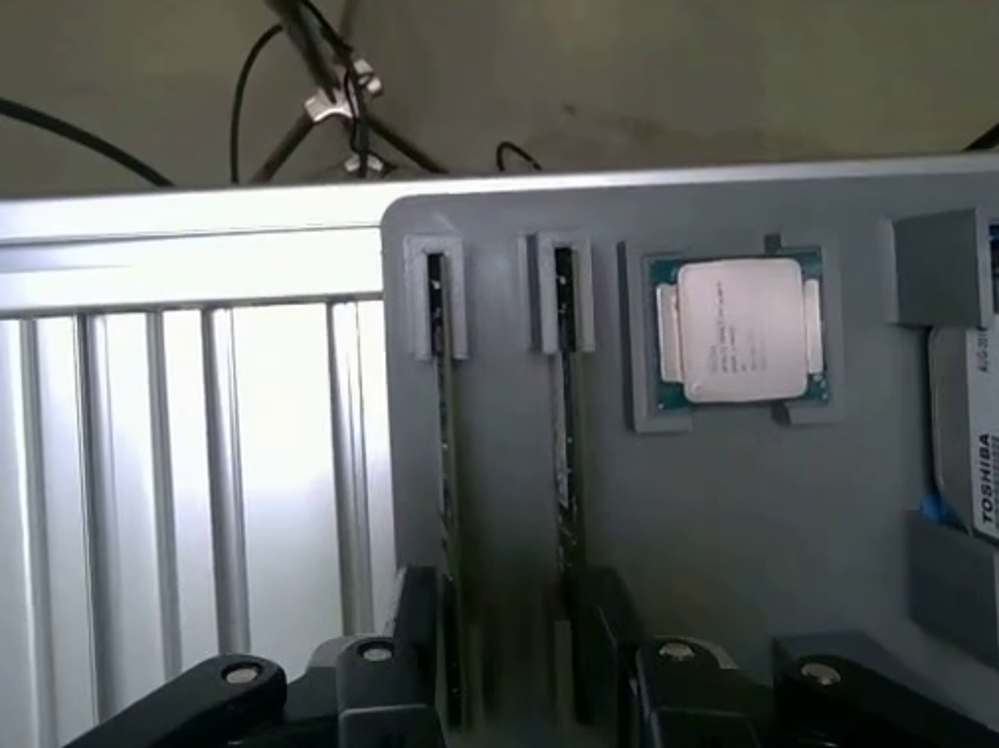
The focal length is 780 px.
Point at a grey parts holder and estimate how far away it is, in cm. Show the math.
Location: (750, 521)
Edge pixels: (393, 488), (927, 464)
Span in the image = √((927 − 393)² + (488 − 464)²) = 535 px
True span ≈ 16.9 cm
Distance = focal length × true span / span in the image = 780 × 16.9 / 535 = 24.6 cm
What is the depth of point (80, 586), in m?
0.243
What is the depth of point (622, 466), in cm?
24.1
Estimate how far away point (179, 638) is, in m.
0.244
